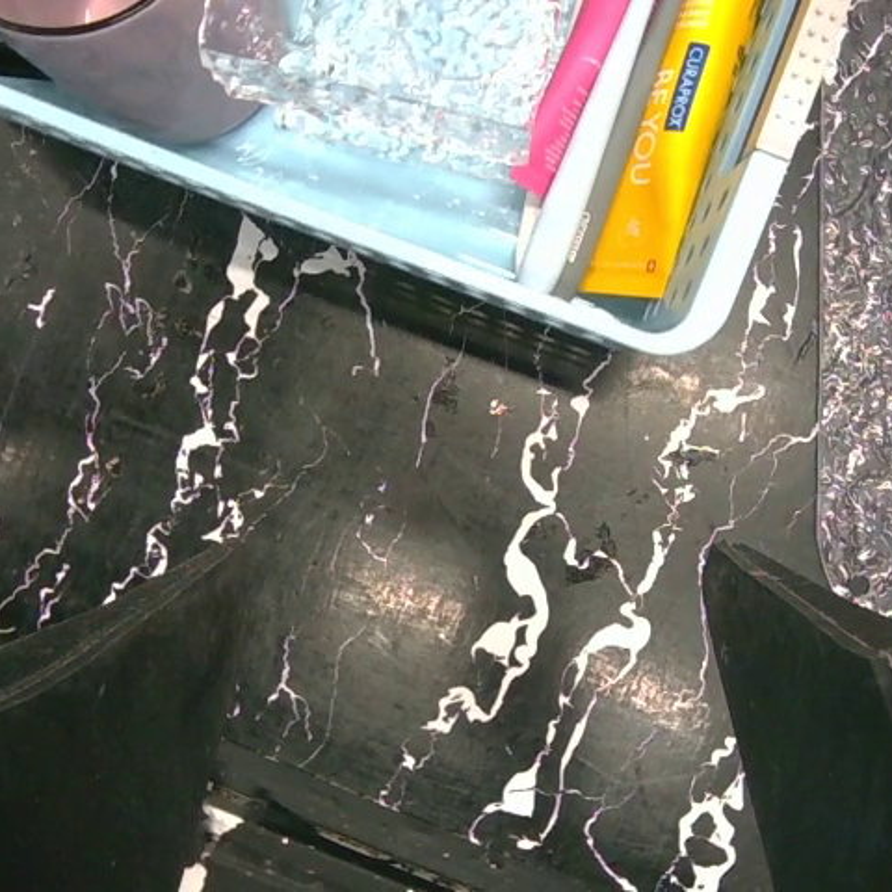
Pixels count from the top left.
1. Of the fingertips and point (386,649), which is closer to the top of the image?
the fingertips
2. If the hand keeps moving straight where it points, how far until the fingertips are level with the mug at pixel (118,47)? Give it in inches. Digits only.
6.0
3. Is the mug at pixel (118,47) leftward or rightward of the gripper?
left
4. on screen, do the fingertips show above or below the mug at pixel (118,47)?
below
